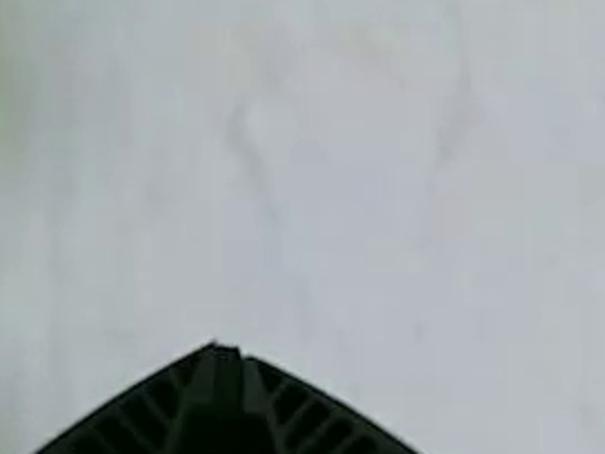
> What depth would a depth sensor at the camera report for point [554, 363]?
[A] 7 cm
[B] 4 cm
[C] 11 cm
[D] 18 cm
[D] 18 cm
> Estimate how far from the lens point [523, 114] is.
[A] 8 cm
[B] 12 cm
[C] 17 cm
[C] 17 cm
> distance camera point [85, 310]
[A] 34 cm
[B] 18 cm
[B] 18 cm
